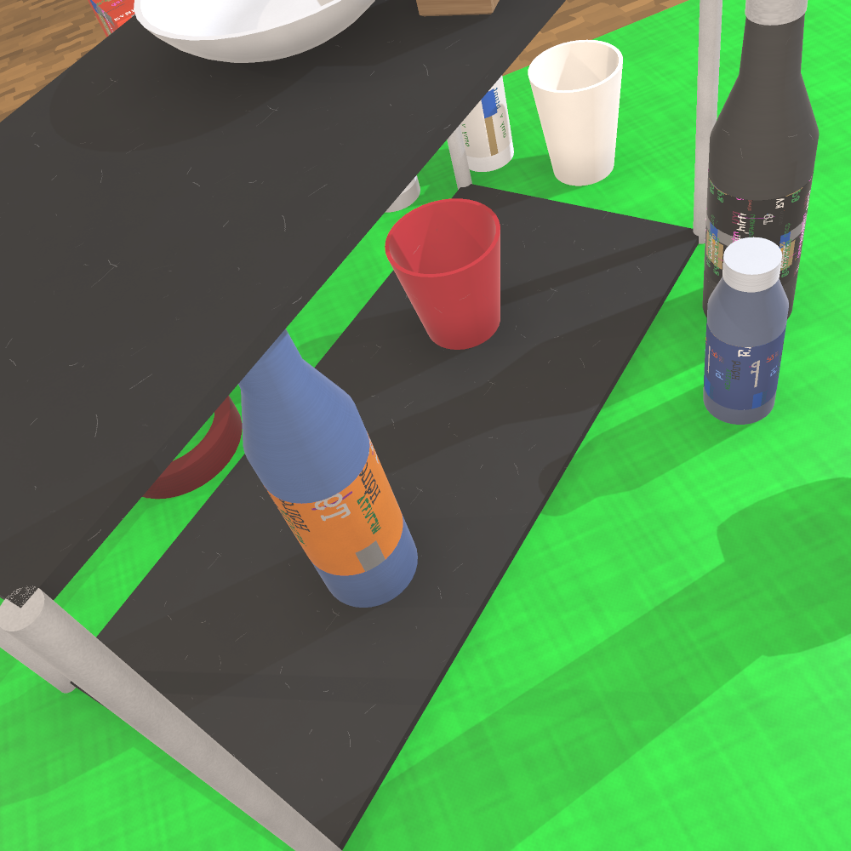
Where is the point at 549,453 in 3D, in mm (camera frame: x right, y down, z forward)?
(80, 18, 571)

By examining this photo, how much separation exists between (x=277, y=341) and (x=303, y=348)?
0.31 meters

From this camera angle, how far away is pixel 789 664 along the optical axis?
1.525ft

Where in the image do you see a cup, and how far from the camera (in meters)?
(447, 247), 0.645 meters

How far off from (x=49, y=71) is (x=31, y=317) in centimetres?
262.8

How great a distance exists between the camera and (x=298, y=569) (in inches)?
21.91

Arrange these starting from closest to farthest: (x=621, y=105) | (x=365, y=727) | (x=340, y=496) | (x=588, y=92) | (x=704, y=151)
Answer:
1. (x=340, y=496)
2. (x=365, y=727)
3. (x=704, y=151)
4. (x=588, y=92)
5. (x=621, y=105)

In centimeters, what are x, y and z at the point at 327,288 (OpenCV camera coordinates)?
(-8.1, -11.3, 72.9)

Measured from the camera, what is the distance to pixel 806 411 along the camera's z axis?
55.8 centimetres

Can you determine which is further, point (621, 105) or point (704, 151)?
point (621, 105)

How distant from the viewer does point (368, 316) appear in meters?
0.69

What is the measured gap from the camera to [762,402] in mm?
548

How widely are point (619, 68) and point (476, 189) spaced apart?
152 millimetres

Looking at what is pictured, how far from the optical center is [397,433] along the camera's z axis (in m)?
0.61

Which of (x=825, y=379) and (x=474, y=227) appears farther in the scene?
(x=474, y=227)

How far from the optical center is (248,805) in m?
0.35

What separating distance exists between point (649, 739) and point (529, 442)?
20.1 centimetres

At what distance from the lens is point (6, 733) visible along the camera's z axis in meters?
0.54
